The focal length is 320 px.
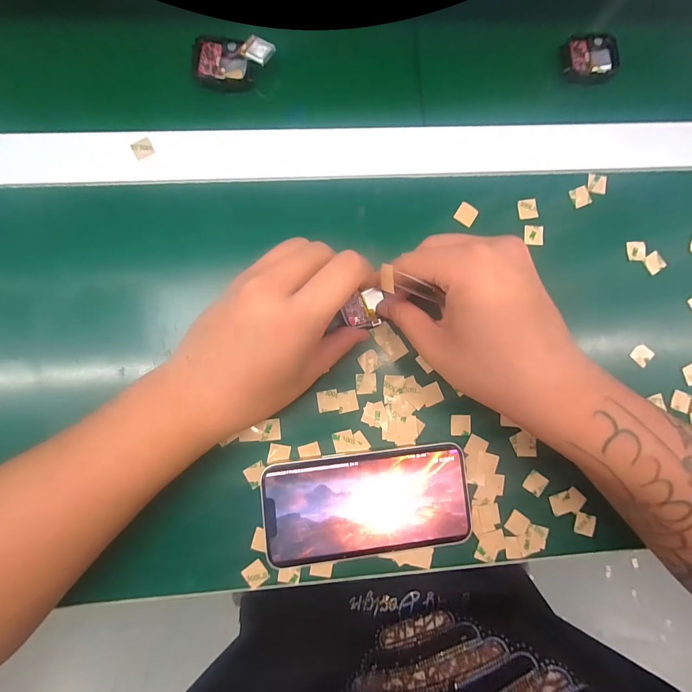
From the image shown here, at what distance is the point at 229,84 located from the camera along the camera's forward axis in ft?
0.81

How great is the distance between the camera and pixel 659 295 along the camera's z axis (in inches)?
10.31

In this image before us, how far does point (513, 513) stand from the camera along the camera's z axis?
239 millimetres

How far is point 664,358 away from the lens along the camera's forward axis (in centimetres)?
25.2

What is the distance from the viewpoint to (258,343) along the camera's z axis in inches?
6.38

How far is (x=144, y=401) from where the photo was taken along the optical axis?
6.97 inches

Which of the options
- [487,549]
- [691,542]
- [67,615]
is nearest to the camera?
[691,542]

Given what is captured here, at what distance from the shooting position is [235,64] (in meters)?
0.25

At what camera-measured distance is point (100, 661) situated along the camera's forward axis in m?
0.41

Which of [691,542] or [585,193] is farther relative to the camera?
[585,193]

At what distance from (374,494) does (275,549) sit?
3.04 inches

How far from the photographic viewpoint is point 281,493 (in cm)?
22.1

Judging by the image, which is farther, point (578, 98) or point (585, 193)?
point (578, 98)

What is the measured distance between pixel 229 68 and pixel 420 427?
12.35 inches

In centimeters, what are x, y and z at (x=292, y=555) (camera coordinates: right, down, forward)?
(-3.7, 14.4, 21.9)

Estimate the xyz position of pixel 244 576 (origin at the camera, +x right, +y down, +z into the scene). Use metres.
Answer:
(-0.072, 0.162, 0.225)

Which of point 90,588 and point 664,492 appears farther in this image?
point 90,588

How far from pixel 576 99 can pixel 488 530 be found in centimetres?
91.2

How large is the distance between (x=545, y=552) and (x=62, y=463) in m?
0.32

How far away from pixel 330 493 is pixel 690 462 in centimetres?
20.2

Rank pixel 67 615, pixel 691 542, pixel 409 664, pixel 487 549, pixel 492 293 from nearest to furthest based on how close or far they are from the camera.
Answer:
pixel 492 293 < pixel 691 542 < pixel 409 664 < pixel 487 549 < pixel 67 615

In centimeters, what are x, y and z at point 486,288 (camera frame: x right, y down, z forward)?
(6.8, -2.8, 15.5)
